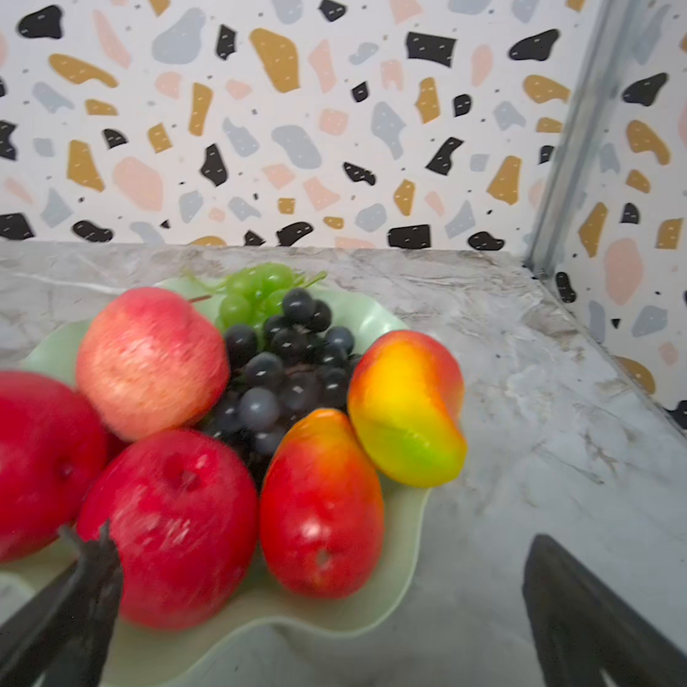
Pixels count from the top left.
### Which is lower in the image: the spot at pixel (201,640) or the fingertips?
In the image, the spot at pixel (201,640) appears lower than the fingertips.

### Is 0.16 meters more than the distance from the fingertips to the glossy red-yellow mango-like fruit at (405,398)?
yes

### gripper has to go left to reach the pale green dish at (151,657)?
yes

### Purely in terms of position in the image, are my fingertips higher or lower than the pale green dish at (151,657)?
The fingertips are higher in the image.

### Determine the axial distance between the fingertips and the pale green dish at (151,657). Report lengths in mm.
Around 9 millimeters to go.

